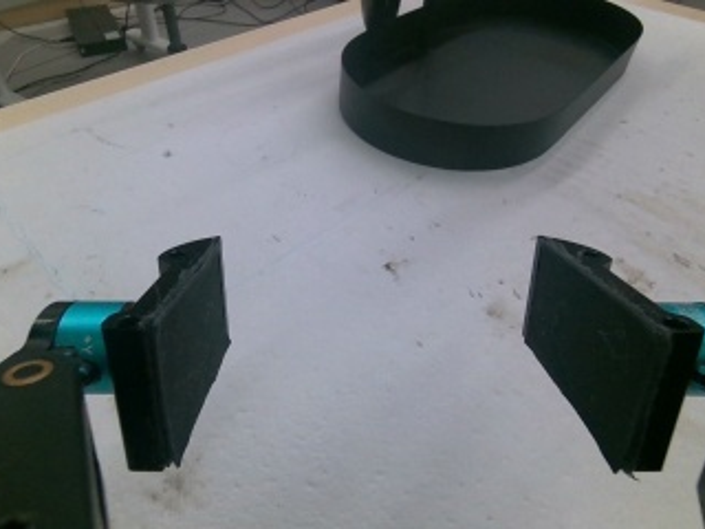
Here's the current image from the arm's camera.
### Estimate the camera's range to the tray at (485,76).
15.4 inches

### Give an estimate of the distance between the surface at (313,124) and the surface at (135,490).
9.4 inches

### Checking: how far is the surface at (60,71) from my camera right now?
66.4 inches

